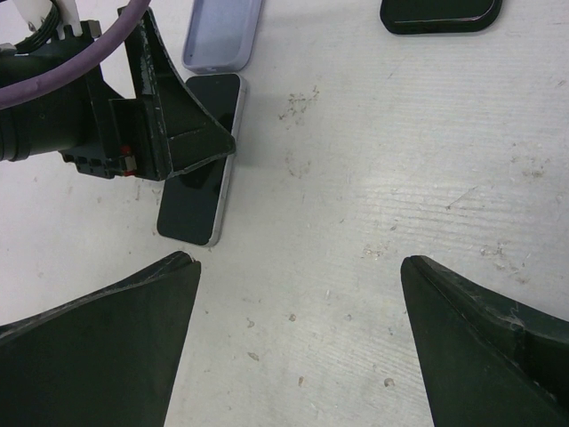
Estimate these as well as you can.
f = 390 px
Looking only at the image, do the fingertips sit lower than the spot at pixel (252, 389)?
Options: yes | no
no
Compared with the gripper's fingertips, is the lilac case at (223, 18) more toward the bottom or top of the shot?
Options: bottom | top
top
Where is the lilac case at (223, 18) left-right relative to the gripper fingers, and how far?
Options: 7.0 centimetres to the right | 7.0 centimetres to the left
7.0 centimetres to the left
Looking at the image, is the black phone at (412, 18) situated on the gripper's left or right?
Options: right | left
right
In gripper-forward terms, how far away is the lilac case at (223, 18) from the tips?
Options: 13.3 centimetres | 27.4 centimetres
27.4 centimetres
